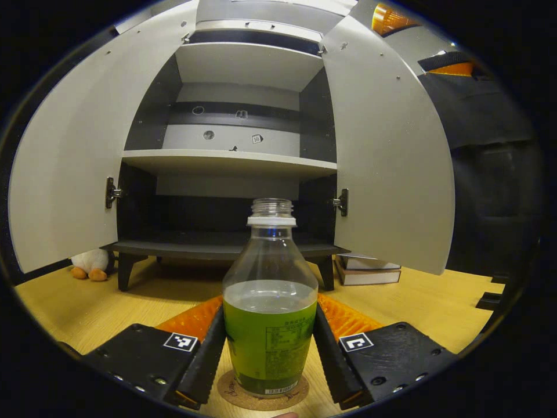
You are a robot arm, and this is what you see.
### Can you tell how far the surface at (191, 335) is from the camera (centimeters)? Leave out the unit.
7.3

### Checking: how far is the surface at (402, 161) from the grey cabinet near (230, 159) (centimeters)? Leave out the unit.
31.3

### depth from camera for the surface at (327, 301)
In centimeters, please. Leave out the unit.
12.3

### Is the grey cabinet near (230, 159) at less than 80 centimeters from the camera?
Yes.

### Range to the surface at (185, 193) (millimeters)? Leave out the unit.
545

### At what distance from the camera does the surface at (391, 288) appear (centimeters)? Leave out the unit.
41.7

